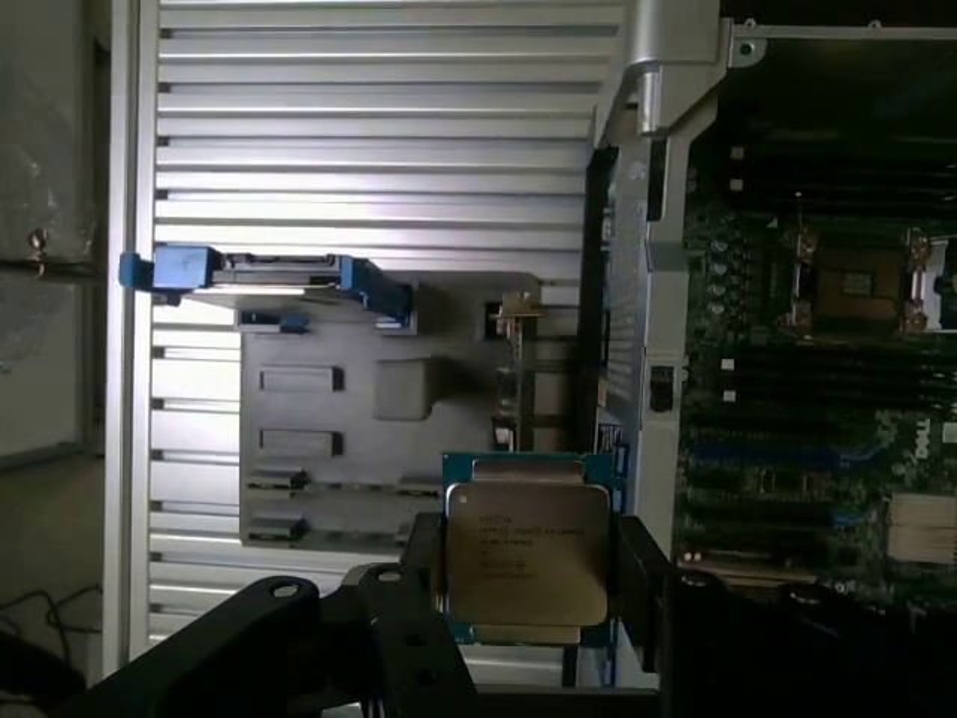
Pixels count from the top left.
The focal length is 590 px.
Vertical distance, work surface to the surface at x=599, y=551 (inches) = 11.1
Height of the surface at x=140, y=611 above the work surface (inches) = 0.0
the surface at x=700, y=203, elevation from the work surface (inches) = 0.6
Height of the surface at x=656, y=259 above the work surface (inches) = 6.4
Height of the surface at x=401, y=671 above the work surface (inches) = 13.8
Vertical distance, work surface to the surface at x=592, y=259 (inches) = 0.7
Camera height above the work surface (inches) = 16.6
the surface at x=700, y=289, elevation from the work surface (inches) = 0.6
